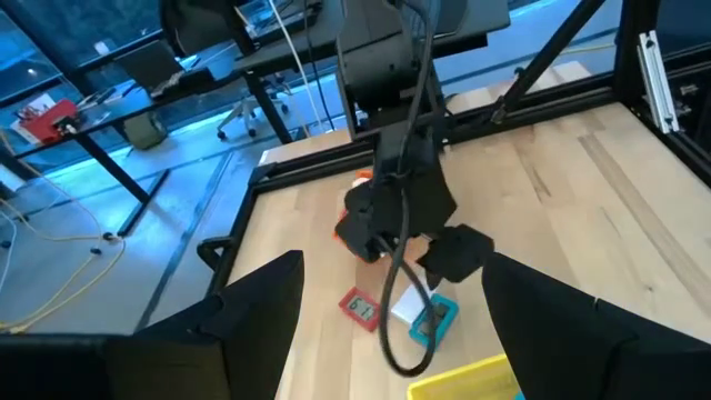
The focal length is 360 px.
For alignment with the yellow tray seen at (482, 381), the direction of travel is right.
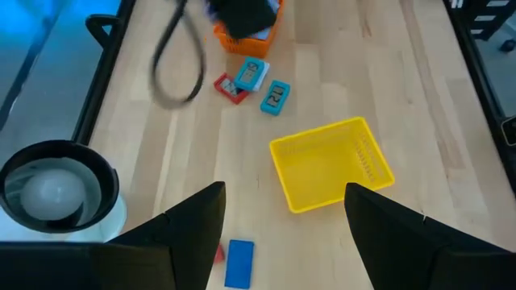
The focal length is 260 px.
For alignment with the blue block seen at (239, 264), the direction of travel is left.
